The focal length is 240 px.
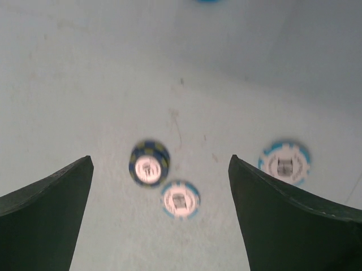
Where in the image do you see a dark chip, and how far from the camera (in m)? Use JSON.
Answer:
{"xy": [149, 163], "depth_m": 0.236}

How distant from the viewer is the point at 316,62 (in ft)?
0.657

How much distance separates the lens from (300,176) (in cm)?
22.1

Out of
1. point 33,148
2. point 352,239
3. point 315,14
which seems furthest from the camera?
point 33,148

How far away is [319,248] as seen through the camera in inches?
2.68

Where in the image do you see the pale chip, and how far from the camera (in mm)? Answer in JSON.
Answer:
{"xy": [181, 199], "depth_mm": 244}

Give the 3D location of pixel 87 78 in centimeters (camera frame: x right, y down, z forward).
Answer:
(-9.2, -5.5, 23.0)

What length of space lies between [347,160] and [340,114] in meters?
0.041

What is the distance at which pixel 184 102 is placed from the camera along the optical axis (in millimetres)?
223

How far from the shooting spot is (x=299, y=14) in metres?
0.194

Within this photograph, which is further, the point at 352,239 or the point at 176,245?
the point at 176,245

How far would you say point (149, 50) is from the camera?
0.708ft

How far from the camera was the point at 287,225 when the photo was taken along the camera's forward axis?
0.085 meters

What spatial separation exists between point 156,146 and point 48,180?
0.455 feet

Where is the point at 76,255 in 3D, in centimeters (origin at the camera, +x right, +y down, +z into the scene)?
(-12.7, 14.6, 28.5)

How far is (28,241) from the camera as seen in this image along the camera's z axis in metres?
0.075

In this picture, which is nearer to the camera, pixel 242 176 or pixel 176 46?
pixel 242 176

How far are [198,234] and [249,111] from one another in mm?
135

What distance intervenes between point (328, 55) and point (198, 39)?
0.103m

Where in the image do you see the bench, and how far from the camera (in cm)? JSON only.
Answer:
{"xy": [33, 85], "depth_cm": 24.0}
